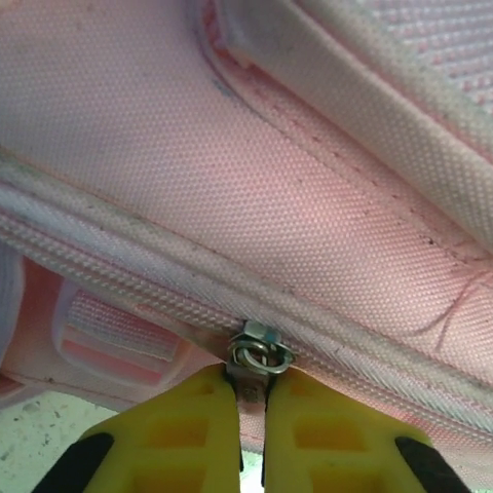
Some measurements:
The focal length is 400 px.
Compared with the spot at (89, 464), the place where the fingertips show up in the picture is higher.
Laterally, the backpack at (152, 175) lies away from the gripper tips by 2 cm to the left.
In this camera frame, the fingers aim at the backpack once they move up.
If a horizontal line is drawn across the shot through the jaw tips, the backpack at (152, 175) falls above it.
